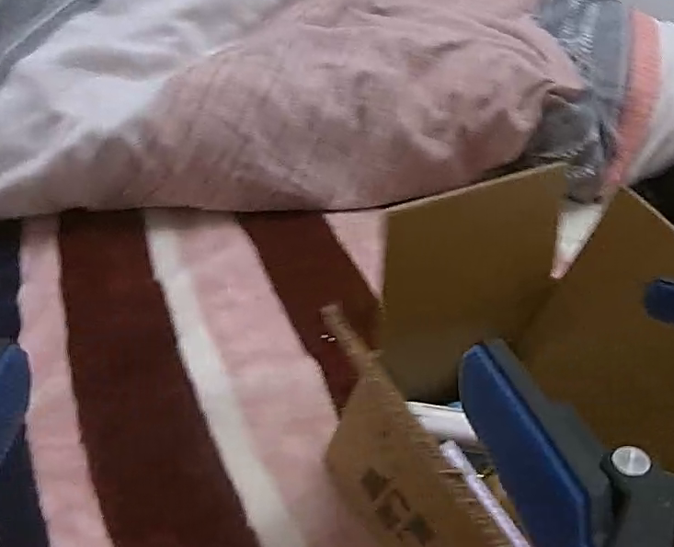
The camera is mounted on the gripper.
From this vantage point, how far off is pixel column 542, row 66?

20.3 in.

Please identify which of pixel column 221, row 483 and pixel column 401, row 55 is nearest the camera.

Pixel column 221, row 483.

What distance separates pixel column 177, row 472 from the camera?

11.7 in.

